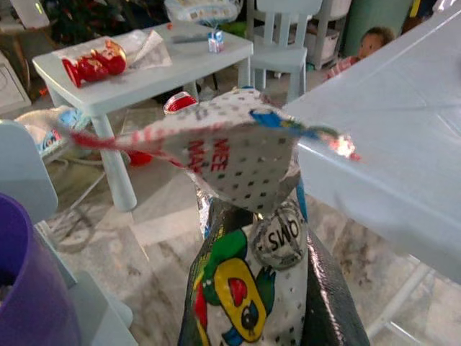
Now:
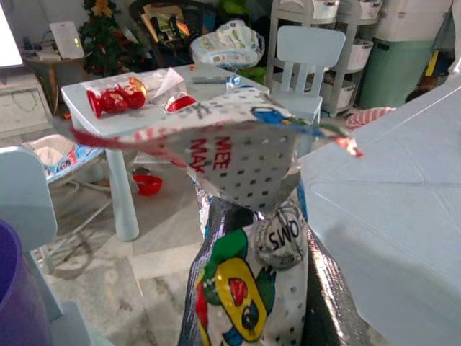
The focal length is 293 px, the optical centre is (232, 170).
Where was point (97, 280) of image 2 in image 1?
[102, 251]
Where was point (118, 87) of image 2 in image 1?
[95, 52]
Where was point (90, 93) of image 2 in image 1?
[66, 61]
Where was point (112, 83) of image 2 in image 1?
[87, 50]
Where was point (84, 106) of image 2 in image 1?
[61, 76]
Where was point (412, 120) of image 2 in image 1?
[410, 51]
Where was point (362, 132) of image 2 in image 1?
[363, 66]
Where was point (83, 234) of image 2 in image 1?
[81, 209]
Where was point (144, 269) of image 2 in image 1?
[147, 236]
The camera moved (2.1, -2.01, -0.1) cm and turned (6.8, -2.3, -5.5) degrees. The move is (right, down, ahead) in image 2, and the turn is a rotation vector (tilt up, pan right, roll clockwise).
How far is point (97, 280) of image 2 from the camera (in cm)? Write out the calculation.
In image 1: (102, 251)
Lens distortion: small
Corrected for the turn = (102, 251) rotated by (-6.8, 2.3, 5.5) degrees = (102, 275)
Disparity in x = 102 − 97 = 5 px, too small to triangulate
Depth ≈ 102.0 cm
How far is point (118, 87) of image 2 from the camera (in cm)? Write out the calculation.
In image 1: (95, 52)
Lens distortion: small
Corrected for the turn = (95, 52) rotated by (-6.8, 2.3, 5.5) degrees = (124, 81)
Disparity in x = 124 − 118 = 6 px, too small to triangulate
Depth ≈ 98.5 cm
